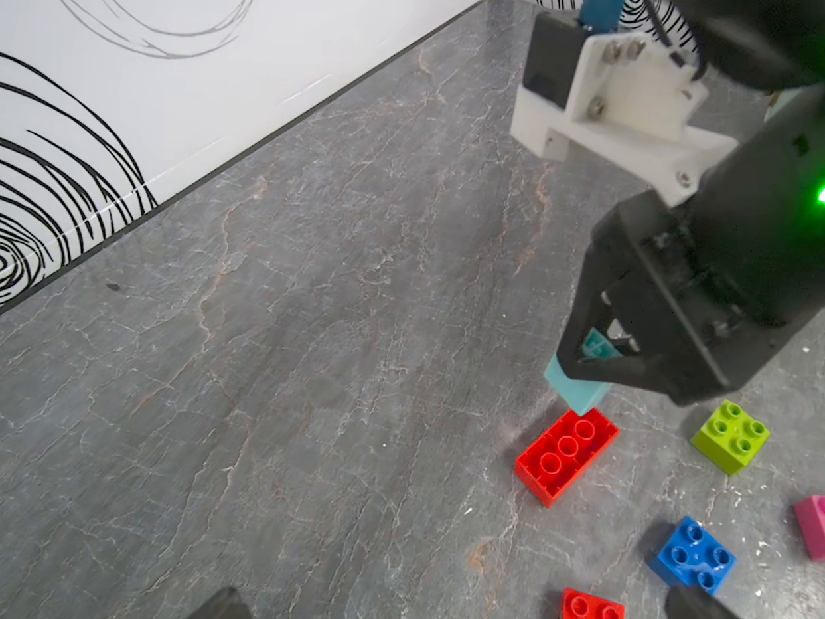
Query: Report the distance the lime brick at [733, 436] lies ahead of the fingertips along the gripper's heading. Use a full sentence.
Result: The lime brick at [733, 436] lies ahead of the gripper tips, along the gripper axis, by 170mm.
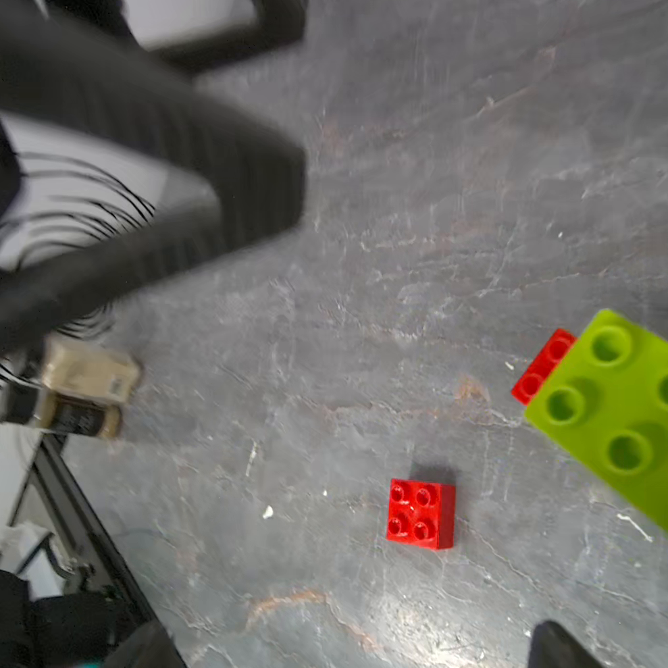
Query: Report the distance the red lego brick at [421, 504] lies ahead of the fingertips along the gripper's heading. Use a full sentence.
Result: The red lego brick at [421, 504] lies ahead of the gripper tips, along the gripper axis, by 124mm.
